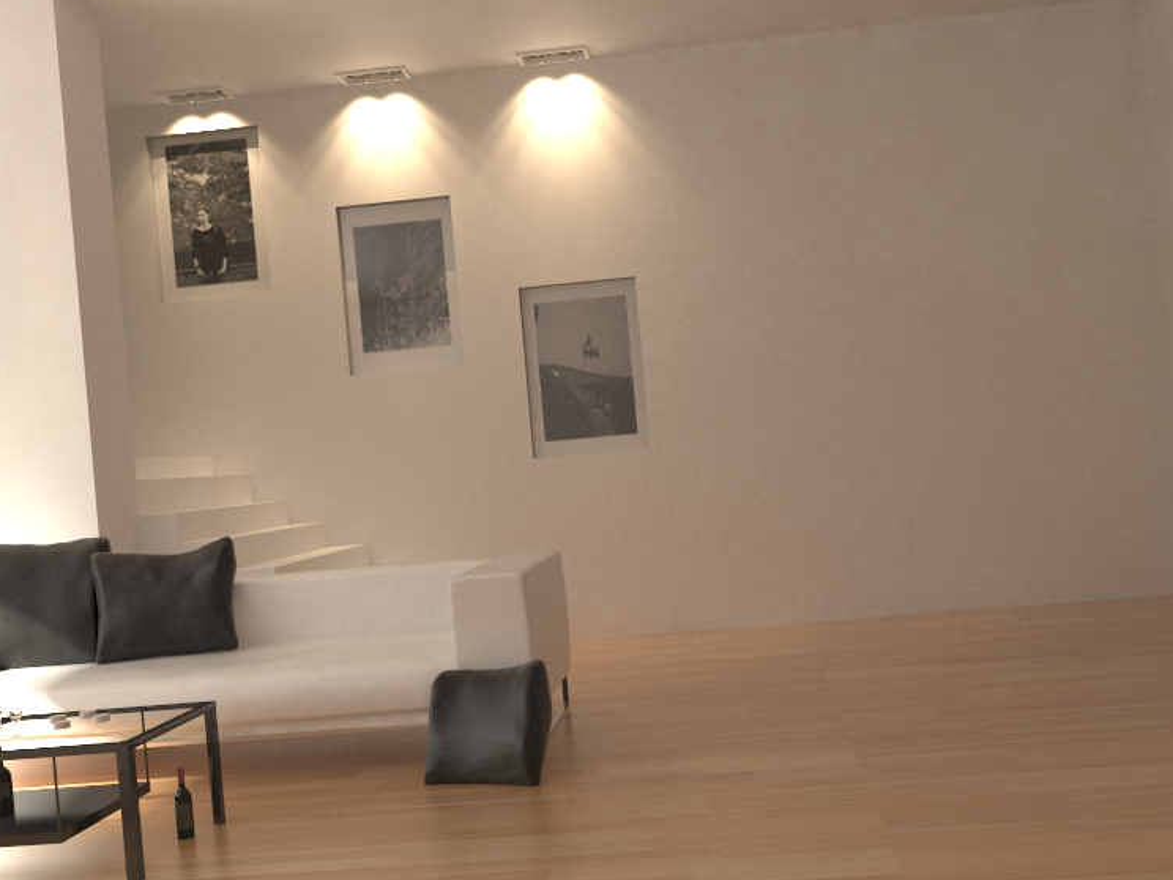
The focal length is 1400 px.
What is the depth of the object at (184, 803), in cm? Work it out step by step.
Opposite edges: (180, 767), (186, 840)
Physical size ≈ 24.6 cm
Size in the image = √((186 - 180)² + (840 - 767)²) = 73 px
Distance from the camera = focal length · physical size / size in the image = 1400 · 24.6 / 73 = 471.8 cm
